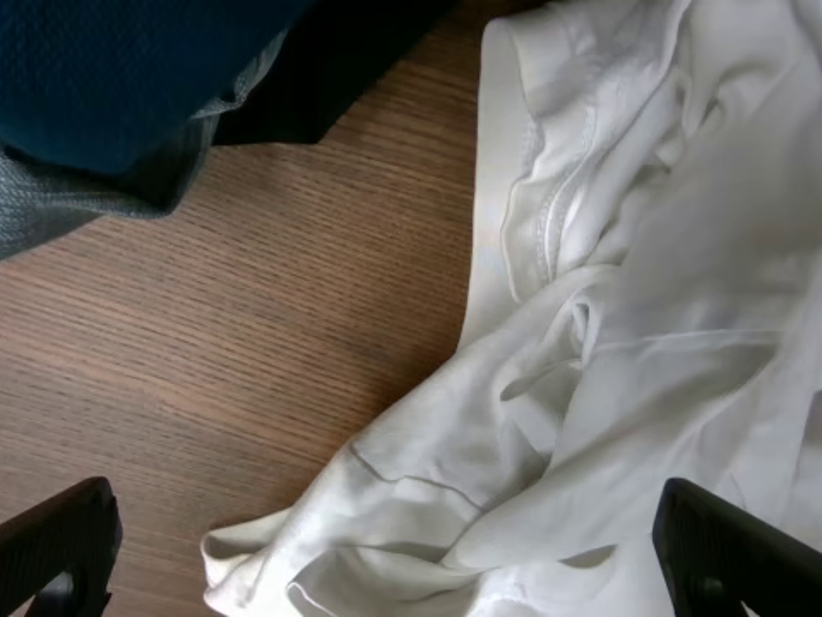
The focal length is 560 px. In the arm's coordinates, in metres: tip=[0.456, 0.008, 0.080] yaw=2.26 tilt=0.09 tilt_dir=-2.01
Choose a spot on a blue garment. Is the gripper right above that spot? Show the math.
Blue garment: at (79, 76)
Spot straight below the gripper: (400, 314)
Gap right in the image ≈ -0.045 m
Gap up in the image ≈ 0.068 m
Image right, in the arm's axes = (cos(yaw), sin(yaw)) = (cos(2.26), sin(2.26)) = (-0.636, 0.772)
Image up, in the arm's axes = (-sin(yaw), cos(yaw)) = (-0.772, -0.636)
Move = gap right × image right + gap up × image up = -0.045 × (-0.636, 0.772) + 0.068 × (-0.772, -0.636) = (-0.024, -0.078) m
Goal = tip + move = (0.456, 0.008) + (-0.024, -0.078) = (0.432, -0.070) m
Distance to move = √((-0.024)² + (-0.078)²) = 0.082 m
Lined up (within 0.02 m)? 0.082 ≥ 0.02, so no
